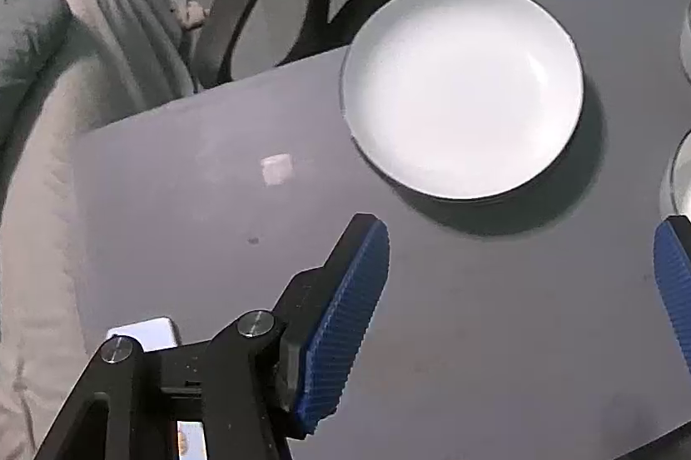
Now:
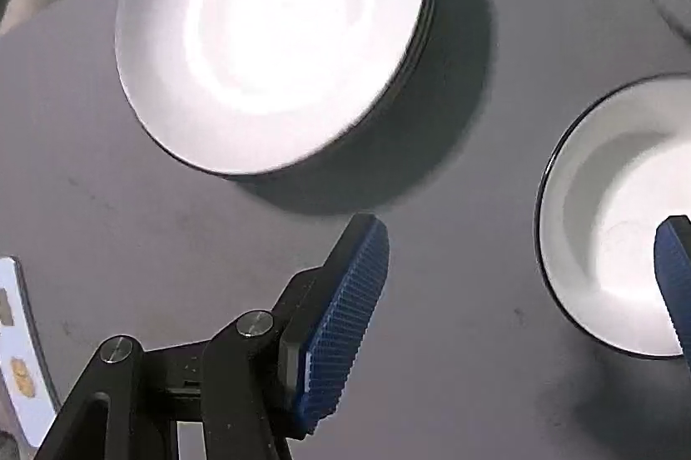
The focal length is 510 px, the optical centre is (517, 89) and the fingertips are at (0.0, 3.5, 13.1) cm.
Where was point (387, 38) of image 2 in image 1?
[556, 116]
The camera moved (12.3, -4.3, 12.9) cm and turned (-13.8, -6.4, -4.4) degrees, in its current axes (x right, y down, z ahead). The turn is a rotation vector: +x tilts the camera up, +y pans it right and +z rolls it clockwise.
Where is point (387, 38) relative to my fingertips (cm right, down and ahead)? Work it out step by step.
Match in image 1: (556, 116)
Lens distortion: small
With the camera's turn undone = (556, 116) rotated by (13.8, 6.4, 4.4) degrees = (618, -3)
Parallax in x = 618 - 387 = 231 px
Pixels from centre = 618 - 517 = 101 px
Depth = (focal length · move right - pixels from centre · move ahead) / parallax = (510 · 12.3 - 101 · 12.9) / 231 = (6273 - 1302.9) / 231 = 4970.1 / 231 = 21.5 cm
Right of the camera = (x - centre x) · depth / focal length = (387 - 517) · 21.5 / 510 = -5.5 cm
Down from the camera = (y - centre y) · depth / focal length = (38 - 89) · 21.5 / 510 = -2.1 cm
From the fingertips = (right, down, depth) - fingertips = (-5.5, -2.1, 21.5) - (0.0, 3.5, 13.1) = (-5.5, -5.6, 8.4) cm
Between the fingers? no
